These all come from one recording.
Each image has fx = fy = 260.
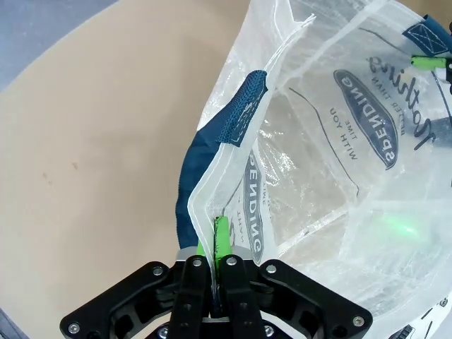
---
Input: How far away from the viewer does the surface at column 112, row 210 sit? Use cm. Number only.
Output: 36.0
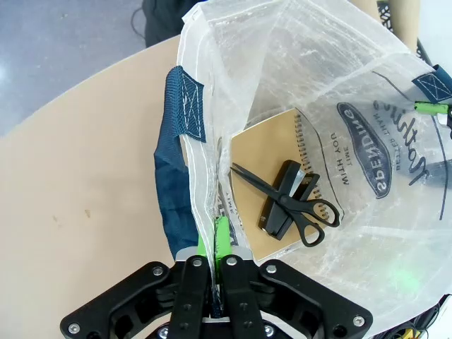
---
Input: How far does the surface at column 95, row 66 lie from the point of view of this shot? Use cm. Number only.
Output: 119.4
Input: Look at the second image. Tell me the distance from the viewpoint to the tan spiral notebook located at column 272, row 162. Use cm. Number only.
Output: 36.6
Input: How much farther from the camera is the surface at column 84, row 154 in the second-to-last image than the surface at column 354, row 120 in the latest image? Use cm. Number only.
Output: 5.2
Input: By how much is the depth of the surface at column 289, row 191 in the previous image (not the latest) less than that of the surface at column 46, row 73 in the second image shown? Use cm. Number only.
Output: 74.8
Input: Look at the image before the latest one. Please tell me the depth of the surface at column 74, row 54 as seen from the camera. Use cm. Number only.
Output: 31.6
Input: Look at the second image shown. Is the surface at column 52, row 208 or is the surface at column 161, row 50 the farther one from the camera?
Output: surface at column 161, row 50
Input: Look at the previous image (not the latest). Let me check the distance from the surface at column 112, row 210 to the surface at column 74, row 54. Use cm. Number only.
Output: 25.0
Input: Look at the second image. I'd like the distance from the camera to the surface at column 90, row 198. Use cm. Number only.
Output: 34.4
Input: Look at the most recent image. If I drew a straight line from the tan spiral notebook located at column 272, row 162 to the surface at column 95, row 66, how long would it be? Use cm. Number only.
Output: 127.1
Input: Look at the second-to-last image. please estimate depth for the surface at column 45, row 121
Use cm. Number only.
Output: 31.9
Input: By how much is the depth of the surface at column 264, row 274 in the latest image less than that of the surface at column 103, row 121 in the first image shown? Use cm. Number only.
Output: 24.1
